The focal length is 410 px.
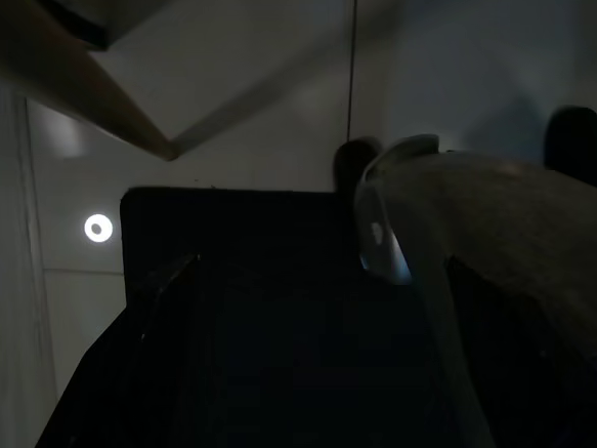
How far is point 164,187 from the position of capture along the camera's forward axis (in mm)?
619

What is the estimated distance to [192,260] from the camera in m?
0.10

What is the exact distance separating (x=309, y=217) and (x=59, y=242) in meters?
0.40

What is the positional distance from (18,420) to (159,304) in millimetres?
854

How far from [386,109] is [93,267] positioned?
51.2 cm

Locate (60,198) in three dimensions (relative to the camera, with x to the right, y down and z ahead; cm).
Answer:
(-37.2, -4.0, 63.5)

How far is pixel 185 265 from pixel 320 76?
0.53m

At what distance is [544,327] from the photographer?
77 mm

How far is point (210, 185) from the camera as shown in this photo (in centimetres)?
61.2

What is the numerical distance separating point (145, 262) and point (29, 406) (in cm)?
35.6

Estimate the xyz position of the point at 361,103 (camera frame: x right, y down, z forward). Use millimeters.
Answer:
(90, -171, 582)

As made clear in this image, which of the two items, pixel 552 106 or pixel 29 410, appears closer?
pixel 552 106

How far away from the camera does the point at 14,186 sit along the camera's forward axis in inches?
25.28

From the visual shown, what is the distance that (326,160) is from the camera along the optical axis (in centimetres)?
60.0

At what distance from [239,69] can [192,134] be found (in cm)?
11.6

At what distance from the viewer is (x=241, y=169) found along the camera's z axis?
0.61 metres

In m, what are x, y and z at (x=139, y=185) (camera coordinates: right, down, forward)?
(-0.240, -0.059, 0.619)

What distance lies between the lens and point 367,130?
58.9 centimetres

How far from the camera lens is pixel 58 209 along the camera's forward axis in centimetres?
63.9
